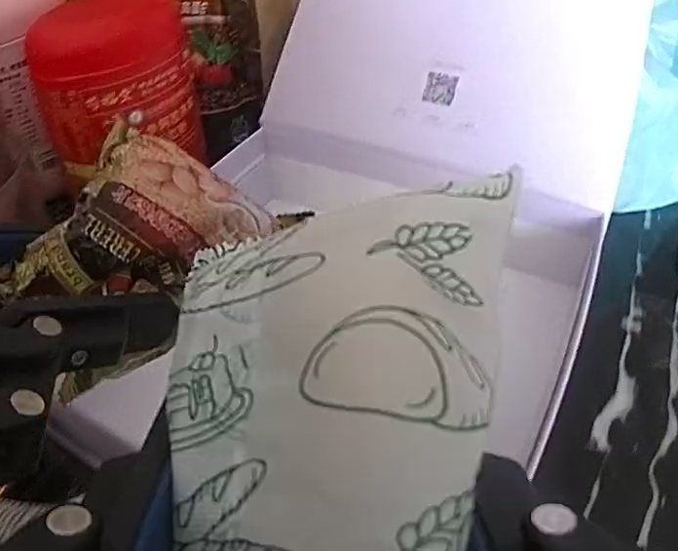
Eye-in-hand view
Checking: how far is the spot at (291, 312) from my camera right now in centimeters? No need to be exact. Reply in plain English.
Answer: I'd estimate 9 cm.
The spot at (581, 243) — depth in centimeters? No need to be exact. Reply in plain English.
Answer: Its depth is about 31 cm.
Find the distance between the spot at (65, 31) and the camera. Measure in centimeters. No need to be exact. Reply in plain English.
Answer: Close to 30 cm.
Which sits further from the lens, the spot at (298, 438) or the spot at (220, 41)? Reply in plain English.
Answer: The spot at (220, 41) is more distant.
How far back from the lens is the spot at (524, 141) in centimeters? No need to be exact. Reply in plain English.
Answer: Looks like 32 cm.
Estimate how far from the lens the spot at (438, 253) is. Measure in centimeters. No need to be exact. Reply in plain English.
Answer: Looks like 9 cm.
